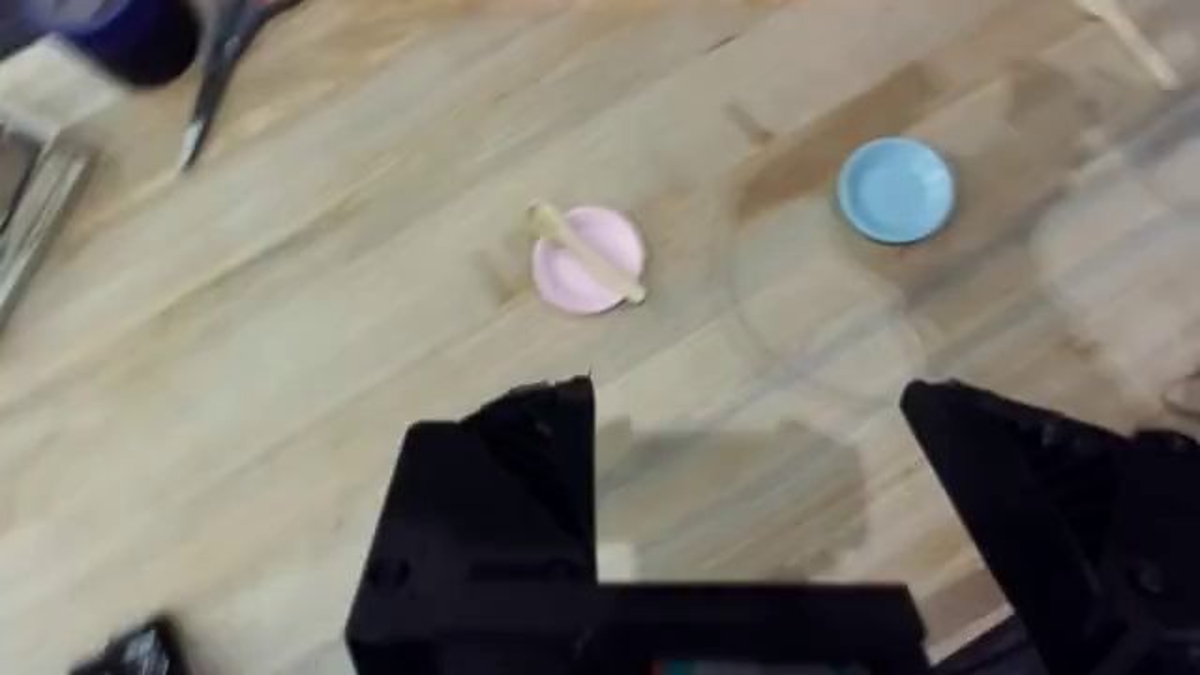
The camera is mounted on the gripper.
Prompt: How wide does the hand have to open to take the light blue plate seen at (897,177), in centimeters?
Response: 8.1cm or so.

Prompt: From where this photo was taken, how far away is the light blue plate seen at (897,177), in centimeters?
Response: Its depth is about 49.8cm.

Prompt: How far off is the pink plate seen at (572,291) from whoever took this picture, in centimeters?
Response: Estimated at 49.7cm.

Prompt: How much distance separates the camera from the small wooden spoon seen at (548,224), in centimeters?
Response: Close to 50.8cm.

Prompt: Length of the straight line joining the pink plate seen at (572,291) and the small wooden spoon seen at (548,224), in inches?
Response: About 2.2in apart.

